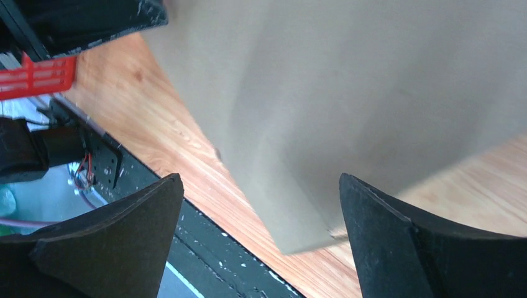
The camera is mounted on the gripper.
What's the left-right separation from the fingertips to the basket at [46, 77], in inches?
12.3 inches left or so.
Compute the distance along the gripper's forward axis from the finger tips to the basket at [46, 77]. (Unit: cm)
About 24.6 centimetres along the axis.
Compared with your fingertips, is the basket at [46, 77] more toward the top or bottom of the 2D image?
The basket at [46, 77] is closer to the top edge than the fingertips.
